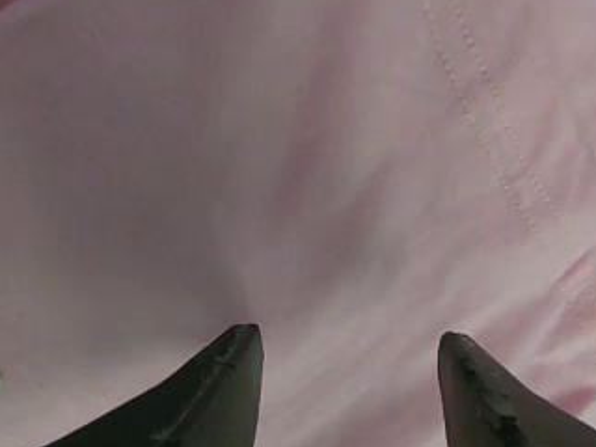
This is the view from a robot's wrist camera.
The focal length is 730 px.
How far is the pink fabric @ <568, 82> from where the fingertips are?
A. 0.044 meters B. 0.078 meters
B
